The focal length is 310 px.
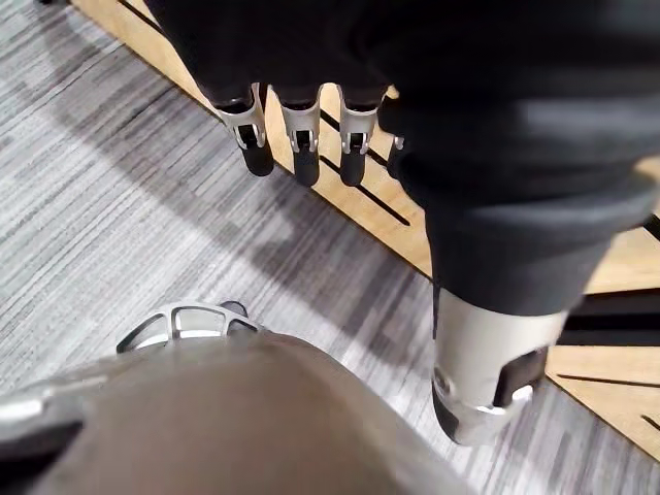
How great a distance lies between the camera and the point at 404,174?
7.3 centimetres

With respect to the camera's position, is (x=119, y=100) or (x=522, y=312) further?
(x=119, y=100)

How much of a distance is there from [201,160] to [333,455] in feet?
2.306

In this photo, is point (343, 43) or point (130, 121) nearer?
point (343, 43)

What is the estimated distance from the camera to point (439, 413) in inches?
4.47

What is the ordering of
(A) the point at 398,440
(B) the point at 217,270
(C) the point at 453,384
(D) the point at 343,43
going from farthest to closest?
(B) the point at 217,270, (A) the point at 398,440, (C) the point at 453,384, (D) the point at 343,43

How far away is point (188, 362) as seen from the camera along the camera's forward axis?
0.490 feet

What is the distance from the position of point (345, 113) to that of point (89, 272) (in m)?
0.656

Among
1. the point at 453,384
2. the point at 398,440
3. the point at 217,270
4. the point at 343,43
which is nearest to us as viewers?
the point at 343,43

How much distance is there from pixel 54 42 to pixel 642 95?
992mm

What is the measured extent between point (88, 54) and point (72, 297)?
524 mm

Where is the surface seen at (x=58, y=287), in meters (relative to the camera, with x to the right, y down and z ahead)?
(-0.514, 0.055, 0.572)

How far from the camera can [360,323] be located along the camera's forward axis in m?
0.698

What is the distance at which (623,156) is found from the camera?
5.3cm

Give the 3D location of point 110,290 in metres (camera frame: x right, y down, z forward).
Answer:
(-0.431, 0.063, 0.592)

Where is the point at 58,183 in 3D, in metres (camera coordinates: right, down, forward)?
(-0.544, -0.144, 0.605)

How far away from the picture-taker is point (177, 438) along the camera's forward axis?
0.323 feet

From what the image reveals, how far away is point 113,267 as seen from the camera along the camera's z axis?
0.600 meters

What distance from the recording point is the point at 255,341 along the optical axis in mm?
180

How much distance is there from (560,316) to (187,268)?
661mm

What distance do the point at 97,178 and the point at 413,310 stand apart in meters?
0.724

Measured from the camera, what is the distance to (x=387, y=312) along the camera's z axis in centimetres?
71.9
